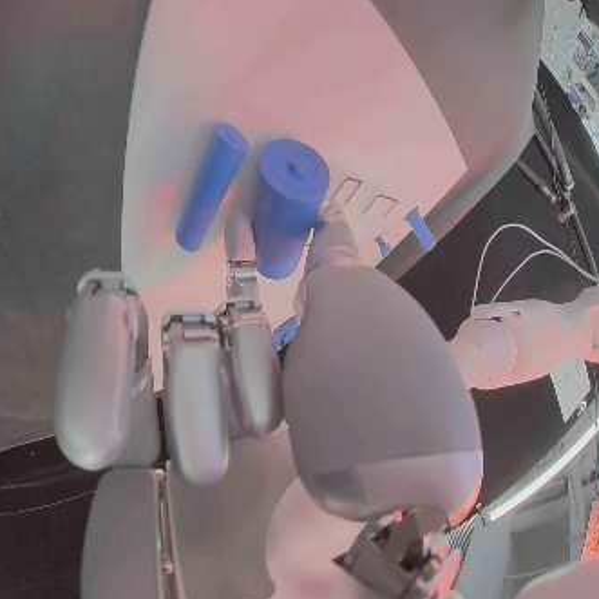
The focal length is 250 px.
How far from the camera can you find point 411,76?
105mm

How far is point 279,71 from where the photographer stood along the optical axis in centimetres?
7.5

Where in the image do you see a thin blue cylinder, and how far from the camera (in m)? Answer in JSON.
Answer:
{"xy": [212, 185], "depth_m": 0.085}

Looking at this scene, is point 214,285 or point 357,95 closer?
point 357,95

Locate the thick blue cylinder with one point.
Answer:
(294, 201)

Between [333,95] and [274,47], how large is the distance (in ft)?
0.123

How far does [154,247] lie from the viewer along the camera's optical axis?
11.0 centimetres

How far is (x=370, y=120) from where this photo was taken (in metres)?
0.119

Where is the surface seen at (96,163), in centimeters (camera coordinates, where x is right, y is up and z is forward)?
(-7.4, 3.9, 6.6)

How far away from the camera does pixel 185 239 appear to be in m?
0.100

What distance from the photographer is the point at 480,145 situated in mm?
244

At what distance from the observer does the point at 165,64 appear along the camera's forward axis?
53 millimetres

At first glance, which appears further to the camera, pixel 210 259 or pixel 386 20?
pixel 210 259

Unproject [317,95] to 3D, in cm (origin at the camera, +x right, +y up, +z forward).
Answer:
(0.8, 7.0, 9.1)

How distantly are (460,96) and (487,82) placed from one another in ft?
0.151

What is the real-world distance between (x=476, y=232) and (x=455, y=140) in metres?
0.574

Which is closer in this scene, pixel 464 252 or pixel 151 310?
pixel 151 310

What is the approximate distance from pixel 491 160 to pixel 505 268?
386 millimetres

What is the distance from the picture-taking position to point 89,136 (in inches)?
2.26
